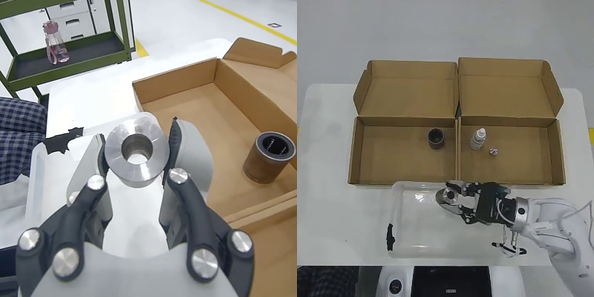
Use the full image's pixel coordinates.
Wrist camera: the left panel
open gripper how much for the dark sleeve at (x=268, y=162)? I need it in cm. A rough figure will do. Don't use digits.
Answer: Five centimetres
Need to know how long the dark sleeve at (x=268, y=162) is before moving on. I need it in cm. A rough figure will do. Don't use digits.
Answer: Nine centimetres
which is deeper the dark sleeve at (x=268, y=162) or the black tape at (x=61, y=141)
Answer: The black tape
